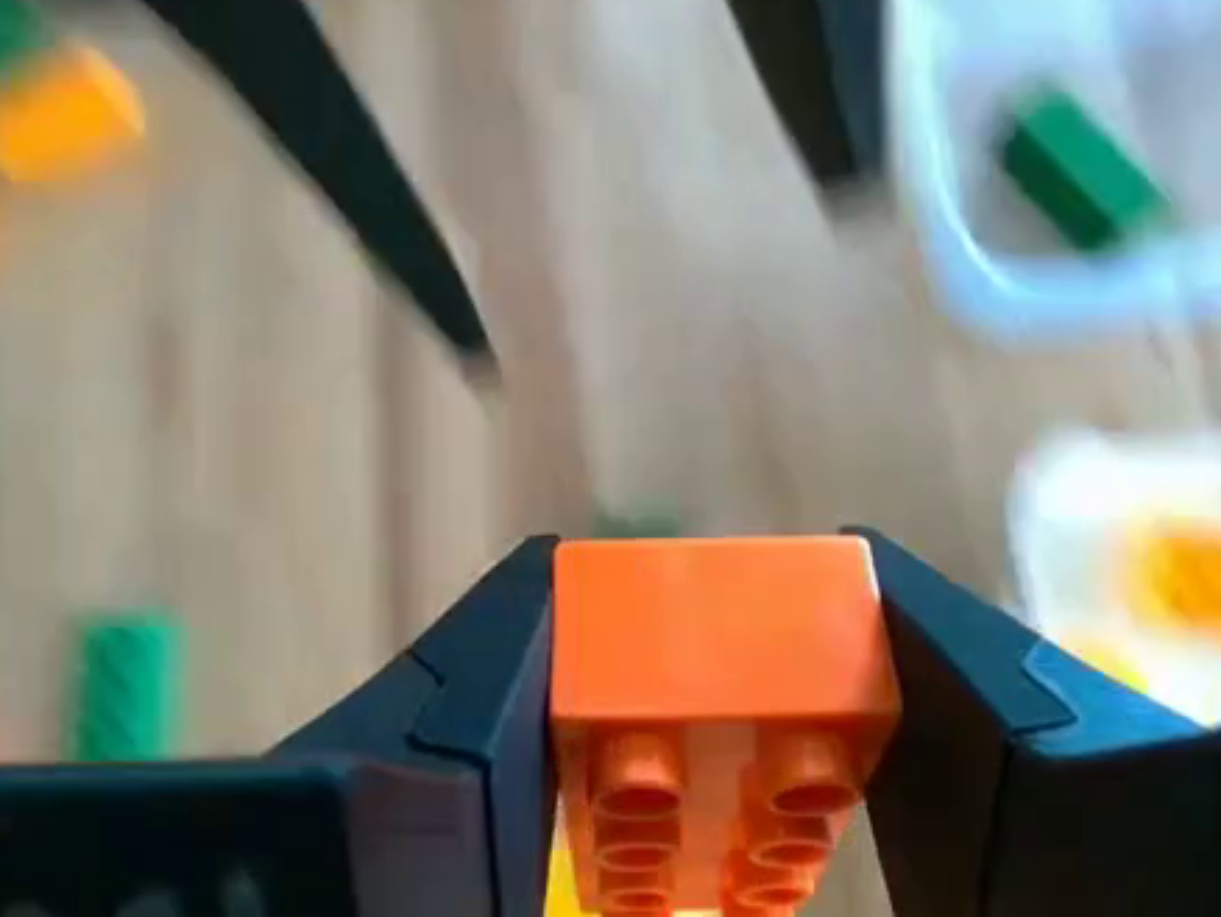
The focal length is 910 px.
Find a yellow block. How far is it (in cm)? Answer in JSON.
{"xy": [54, 121], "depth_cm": 40.8}
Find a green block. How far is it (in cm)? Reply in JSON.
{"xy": [1096, 193], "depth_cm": 30.6}
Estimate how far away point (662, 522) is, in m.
0.34
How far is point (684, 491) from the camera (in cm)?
34.2
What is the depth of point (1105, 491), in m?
0.32
